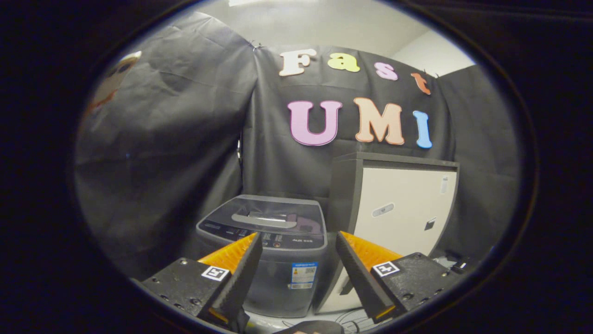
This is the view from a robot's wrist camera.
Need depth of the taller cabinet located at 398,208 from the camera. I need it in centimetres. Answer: around 25.9 cm
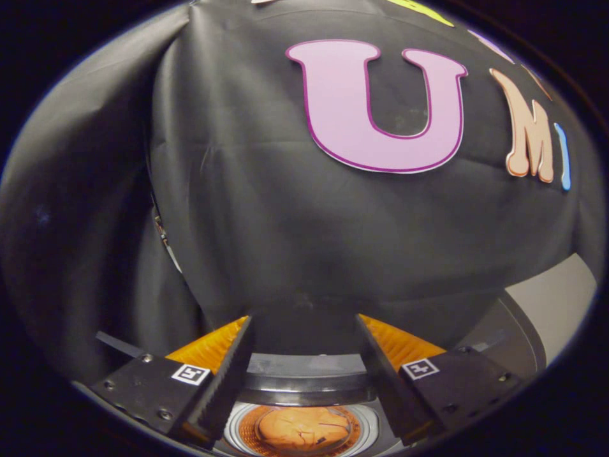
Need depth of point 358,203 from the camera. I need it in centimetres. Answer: around 31.9 cm
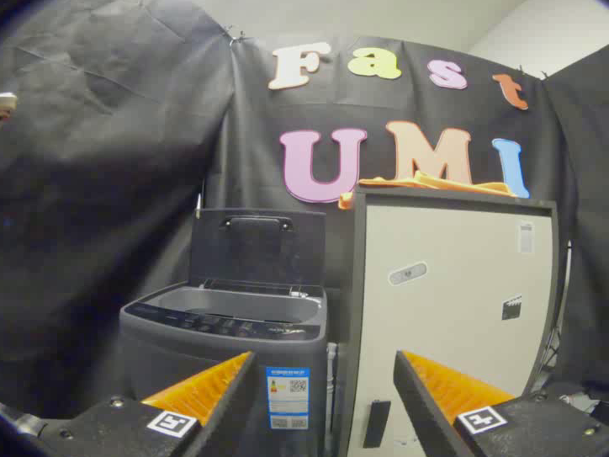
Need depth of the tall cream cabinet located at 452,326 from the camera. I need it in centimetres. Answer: around 34.0 cm
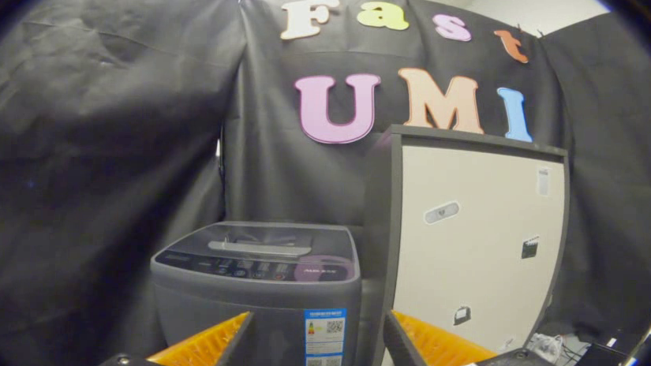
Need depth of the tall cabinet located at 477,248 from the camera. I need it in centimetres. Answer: around 33.1 cm
